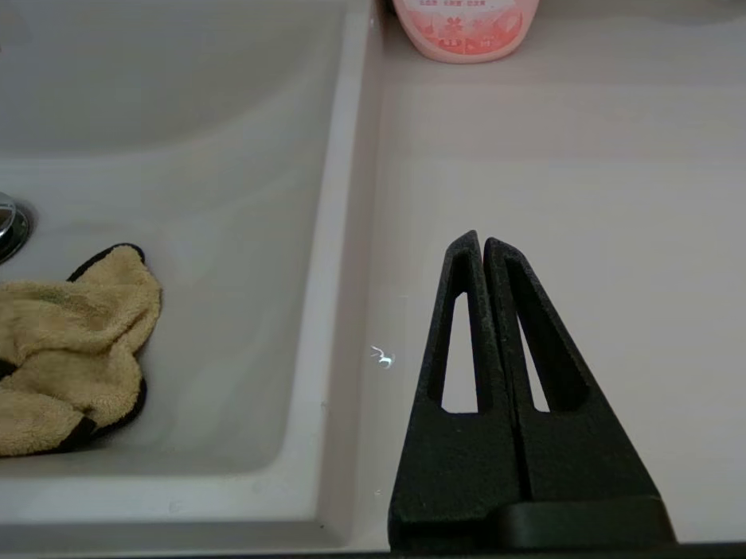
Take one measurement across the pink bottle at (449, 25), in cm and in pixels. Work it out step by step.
Physical span ≈ 9.5 cm
Endpoints: (400, 25), (530, 25)
Span in pixels = 530 - 400 = 130 px
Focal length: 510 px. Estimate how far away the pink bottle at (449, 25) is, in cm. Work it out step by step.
Distance = focal length × physical span / span in pixels = 510 × 9.5 / 130 = 37.3 cm
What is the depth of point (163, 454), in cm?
28.2
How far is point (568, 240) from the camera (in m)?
0.315
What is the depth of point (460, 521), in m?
0.066
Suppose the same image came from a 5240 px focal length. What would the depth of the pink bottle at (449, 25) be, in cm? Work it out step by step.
Distance = focal length × physical span / span in pixels = 5240 × 9.5 / 130 = 382.9 cm
